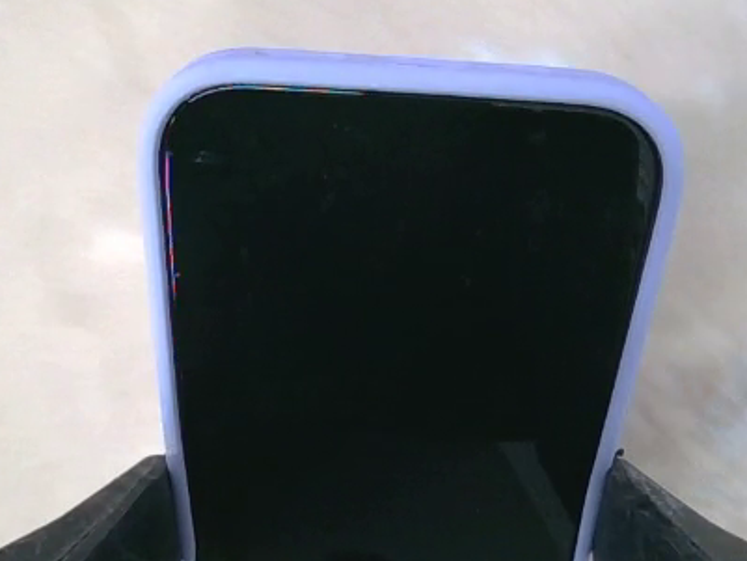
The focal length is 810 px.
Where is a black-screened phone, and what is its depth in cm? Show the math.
Position in the image: (403, 403)
Endpoints: (161, 402), (622, 431)
Size in the image = √((622 − 161)² + (431 − 402)²) = 462 px
Actual size ≈ 7.3 cm
Depth = focal length × actual size / size in the image = 810 × 7.3 / 462 = 12.8 cm
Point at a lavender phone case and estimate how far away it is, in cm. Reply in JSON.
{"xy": [412, 73], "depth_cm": 10.4}
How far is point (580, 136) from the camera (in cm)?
10.5
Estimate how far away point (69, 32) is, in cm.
26.1
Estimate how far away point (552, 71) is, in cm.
10.5
